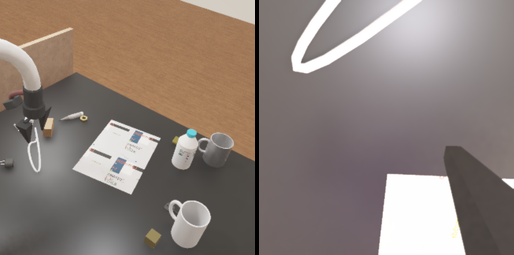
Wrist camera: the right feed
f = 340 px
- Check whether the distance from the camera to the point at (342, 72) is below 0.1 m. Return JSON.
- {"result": false}
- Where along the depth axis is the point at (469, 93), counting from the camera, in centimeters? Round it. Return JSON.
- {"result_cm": 23}
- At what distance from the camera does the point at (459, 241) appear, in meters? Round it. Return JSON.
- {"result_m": 0.31}
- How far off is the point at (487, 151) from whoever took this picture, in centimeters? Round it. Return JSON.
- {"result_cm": 26}
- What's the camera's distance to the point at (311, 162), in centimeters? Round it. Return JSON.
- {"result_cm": 25}
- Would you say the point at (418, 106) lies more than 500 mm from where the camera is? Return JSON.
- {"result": false}
